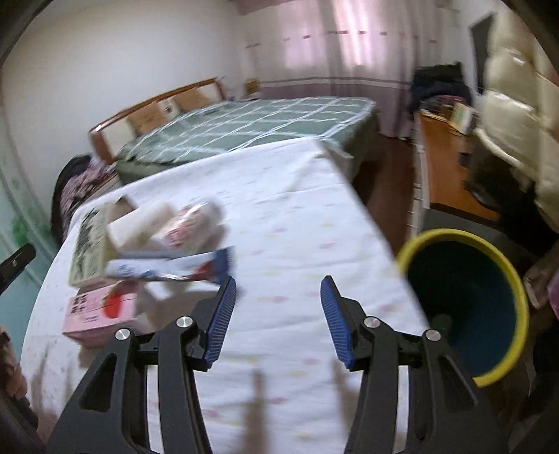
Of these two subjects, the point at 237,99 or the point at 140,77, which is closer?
the point at 140,77

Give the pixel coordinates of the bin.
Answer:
(465,307)

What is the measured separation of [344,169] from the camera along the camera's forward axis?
45.7 cm

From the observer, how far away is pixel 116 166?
5.302 feet

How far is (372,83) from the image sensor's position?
2.046 metres

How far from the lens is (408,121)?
80.60 inches

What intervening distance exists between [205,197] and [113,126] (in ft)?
7.463

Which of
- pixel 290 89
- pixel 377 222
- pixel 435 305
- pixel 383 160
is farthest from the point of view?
pixel 290 89

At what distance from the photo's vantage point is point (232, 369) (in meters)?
0.134

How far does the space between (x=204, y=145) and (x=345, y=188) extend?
3.676 feet

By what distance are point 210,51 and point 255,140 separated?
2.547m

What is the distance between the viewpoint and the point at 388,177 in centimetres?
172.9

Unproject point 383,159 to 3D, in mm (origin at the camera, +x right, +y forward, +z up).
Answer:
(1130, 2001, 733)

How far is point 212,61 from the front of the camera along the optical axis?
2.313 metres

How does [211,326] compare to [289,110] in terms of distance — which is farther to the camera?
[289,110]

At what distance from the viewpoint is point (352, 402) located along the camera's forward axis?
0.103 metres

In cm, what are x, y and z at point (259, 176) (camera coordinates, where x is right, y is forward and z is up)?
(-2.9, 33.3, 8.2)
